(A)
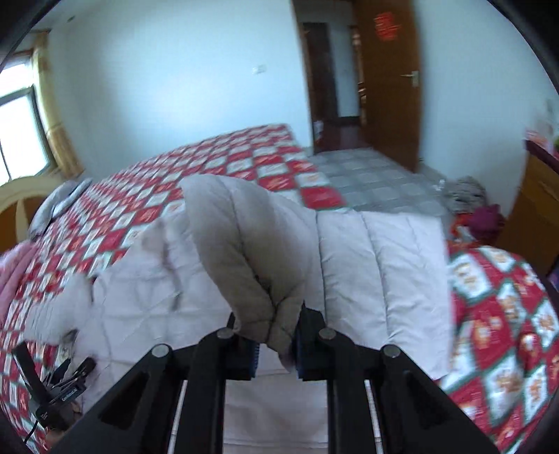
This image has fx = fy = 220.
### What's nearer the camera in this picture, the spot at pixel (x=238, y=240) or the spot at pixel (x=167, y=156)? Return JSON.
{"value": "spot at pixel (x=238, y=240)"}

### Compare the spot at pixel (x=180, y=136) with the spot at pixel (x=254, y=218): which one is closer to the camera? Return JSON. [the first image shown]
{"value": "spot at pixel (x=254, y=218)"}

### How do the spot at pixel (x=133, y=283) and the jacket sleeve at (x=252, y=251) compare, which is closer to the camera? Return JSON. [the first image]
{"value": "jacket sleeve at (x=252, y=251)"}

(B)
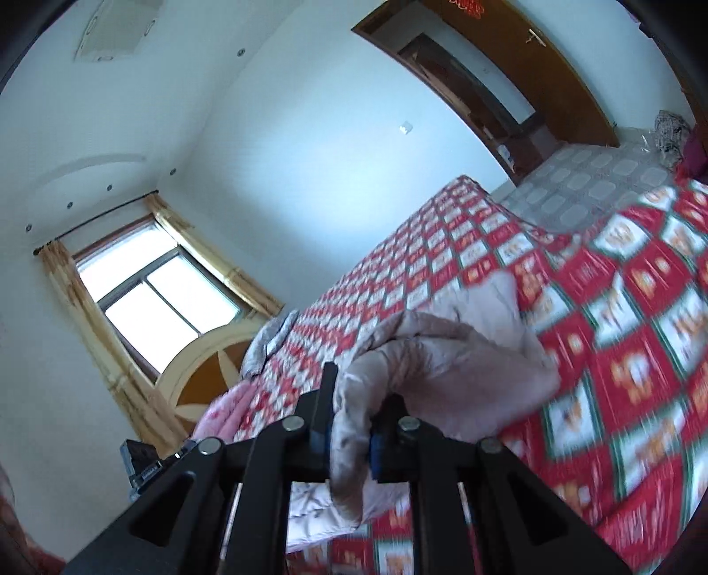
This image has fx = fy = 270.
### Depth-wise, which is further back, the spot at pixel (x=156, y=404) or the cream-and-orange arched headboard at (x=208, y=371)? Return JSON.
{"value": "cream-and-orange arched headboard at (x=208, y=371)"}

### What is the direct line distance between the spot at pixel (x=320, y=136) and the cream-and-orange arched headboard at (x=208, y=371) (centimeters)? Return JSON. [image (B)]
{"value_cm": 214.2}

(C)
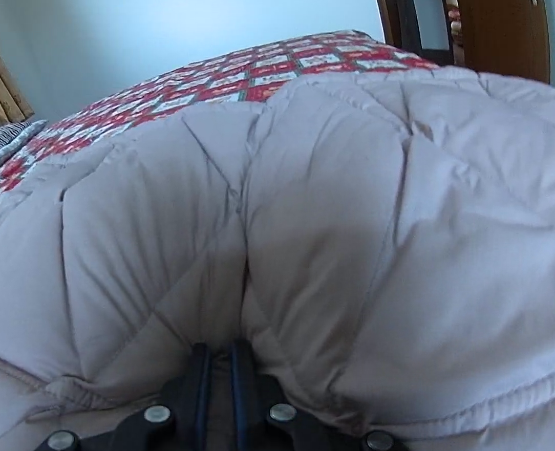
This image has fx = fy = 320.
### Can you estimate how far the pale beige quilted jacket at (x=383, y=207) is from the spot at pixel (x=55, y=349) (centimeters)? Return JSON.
{"value_cm": 12.7}

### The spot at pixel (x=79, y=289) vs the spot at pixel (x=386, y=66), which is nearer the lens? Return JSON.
{"value": "spot at pixel (x=79, y=289)"}

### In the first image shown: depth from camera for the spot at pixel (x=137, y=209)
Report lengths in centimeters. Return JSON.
{"value_cm": 56.4}

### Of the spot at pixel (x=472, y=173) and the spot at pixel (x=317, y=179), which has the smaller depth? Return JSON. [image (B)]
{"value": "spot at pixel (x=472, y=173)"}

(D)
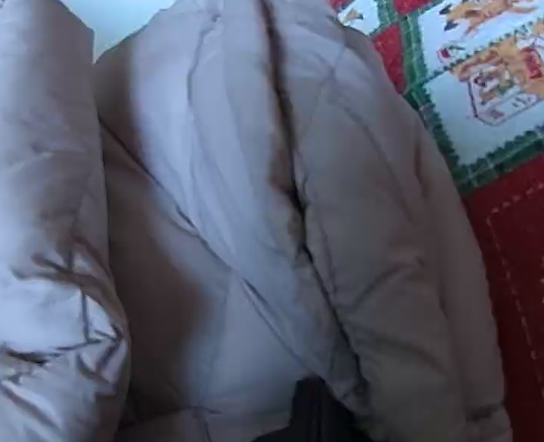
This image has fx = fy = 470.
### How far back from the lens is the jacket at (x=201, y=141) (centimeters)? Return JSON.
{"value_cm": 12.1}

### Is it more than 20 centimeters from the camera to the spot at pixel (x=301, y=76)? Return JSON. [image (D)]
{"value": false}

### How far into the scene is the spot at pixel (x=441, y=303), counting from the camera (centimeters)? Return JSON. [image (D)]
{"value_cm": 9.3}

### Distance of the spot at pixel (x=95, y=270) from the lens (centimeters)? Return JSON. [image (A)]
{"value_cm": 37.1}

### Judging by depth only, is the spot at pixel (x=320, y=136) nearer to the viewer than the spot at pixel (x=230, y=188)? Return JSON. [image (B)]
{"value": true}

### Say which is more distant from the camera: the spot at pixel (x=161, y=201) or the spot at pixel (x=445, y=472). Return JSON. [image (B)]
{"value": "spot at pixel (x=161, y=201)"}

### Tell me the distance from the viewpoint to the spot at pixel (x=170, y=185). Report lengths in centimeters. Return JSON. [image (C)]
{"value_cm": 12.5}

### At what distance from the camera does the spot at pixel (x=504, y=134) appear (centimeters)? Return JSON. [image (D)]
{"value_cm": 13.6}

